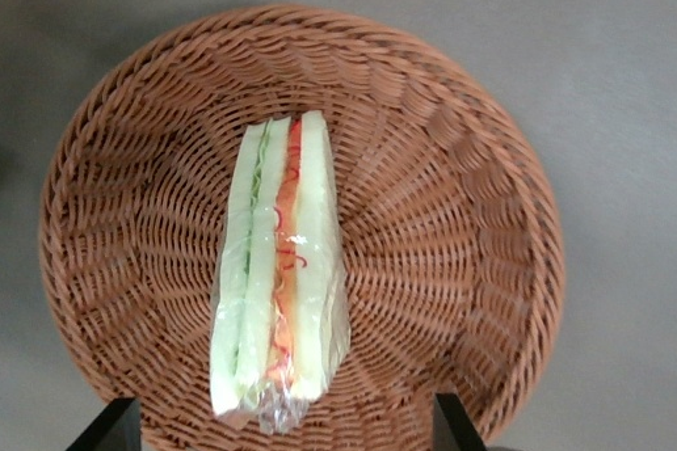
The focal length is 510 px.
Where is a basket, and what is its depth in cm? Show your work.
Pixel: (459, 220)
Edges: (113, 72), (493, 436)
Apparent size = √((493 − 113)² + (436 − 72)²) = 526 px
Actual size ≈ 28.6 cm
Depth = focal length × actual size / apparent size = 510 × 28.6 / 526 = 27.7 cm
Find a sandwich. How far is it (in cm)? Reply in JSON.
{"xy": [278, 260], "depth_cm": 23.5}
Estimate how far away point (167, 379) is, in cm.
33.6
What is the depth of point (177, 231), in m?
0.322
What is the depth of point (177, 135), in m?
0.308
